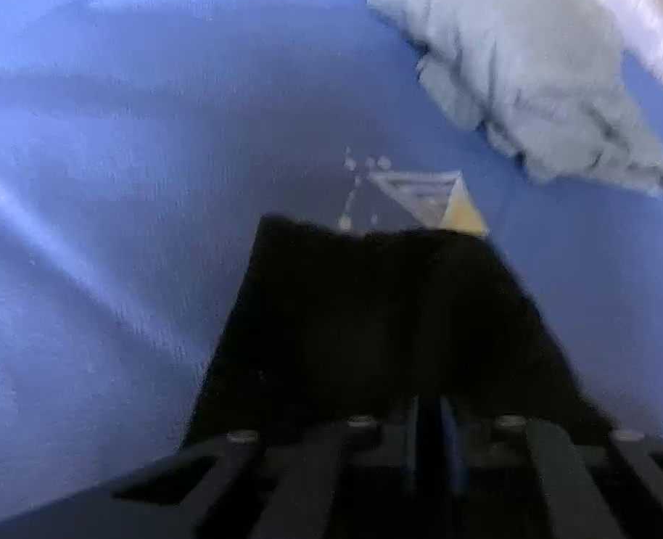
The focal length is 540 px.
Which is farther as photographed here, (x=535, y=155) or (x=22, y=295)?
(x=535, y=155)

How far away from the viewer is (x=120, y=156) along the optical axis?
0.205 meters

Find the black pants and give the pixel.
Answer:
[380, 309]

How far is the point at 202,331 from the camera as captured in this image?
0.621 feet

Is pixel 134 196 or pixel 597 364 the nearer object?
pixel 134 196

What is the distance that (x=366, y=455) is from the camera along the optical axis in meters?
0.095

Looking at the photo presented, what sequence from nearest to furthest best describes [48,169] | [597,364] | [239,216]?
[48,169]
[239,216]
[597,364]

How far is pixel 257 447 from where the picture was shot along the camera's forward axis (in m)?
0.093

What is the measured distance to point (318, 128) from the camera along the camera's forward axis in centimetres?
26.2

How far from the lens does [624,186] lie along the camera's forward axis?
1.278ft

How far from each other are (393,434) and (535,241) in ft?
0.757

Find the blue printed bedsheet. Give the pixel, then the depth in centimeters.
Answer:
[61, 77], 20.6 centimeters

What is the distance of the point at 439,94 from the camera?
0.315 m

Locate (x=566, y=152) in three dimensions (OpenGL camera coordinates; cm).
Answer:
(14.3, 7.3, -30.5)

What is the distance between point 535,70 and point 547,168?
0.075 metres

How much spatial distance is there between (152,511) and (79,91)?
0.641 ft

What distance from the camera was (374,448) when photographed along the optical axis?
0.098 meters

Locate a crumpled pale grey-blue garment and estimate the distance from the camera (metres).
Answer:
(532, 77), 0.260 metres

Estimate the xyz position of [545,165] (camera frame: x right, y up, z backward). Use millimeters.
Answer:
(129, 65, -308)

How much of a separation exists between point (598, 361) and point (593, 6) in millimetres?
323
